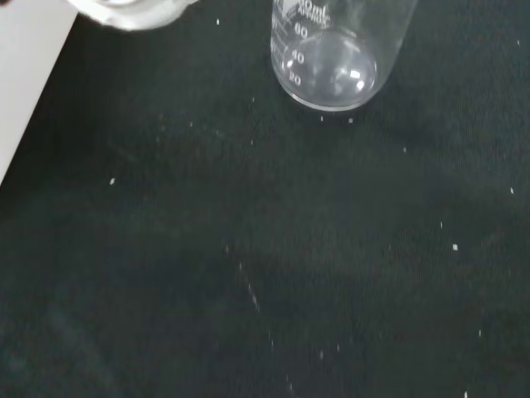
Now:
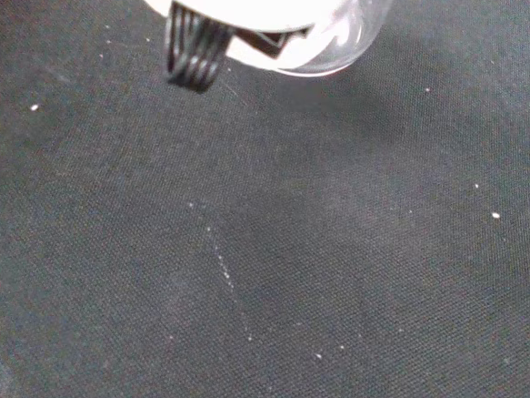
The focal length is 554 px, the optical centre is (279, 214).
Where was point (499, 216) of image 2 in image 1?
[457, 247]
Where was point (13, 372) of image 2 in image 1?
[113, 371]
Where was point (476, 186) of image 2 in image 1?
[441, 225]
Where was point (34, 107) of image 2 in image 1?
[112, 180]
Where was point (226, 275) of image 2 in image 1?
[254, 300]
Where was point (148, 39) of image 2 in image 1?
[191, 124]
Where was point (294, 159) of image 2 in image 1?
[301, 211]
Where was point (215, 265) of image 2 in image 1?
[246, 292]
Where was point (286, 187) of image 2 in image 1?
[296, 232]
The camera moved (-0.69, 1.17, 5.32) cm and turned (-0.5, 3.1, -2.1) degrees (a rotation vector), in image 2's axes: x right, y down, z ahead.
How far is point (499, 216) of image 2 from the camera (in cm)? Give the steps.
Match in image 1: (457, 247)
Lens distortion: small
Corrected for the turn = (457, 247) rotated by (0.5, -3.1, 2.1) degrees = (423, 248)
Parallax in x = 423 − 499 = -76 px
Pixels from centre = 423 − 279 = 144 px
Depth = (focal length × move right − pixels from centre × move ahead) / parallax = (554 × (-0.69) − 144 × 5.32) / (-76) = (-382.26 − 766.08) / (-76) = -1148.34 / (-76) = 15.1 cm
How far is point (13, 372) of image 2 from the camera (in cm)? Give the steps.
Match in image 1: (113, 371)
Lens distortion: small
Corrected for the turn = (113, 371) rotated by (0.5, -3.1, 2.1) degrees = (75, 362)
Parallax in x = 75 − 13 = 62 px
Pixels from centre = 75 − 279 = -204 px
Depth = (focal length × move right − pixels from centre × move ahead) / parallax = (554 × (-0.69) − (-204) × 5.32) / 62 = (-382.26 − (-1085.28)) / 62 = 703.02 / 62 = 11.3 cm
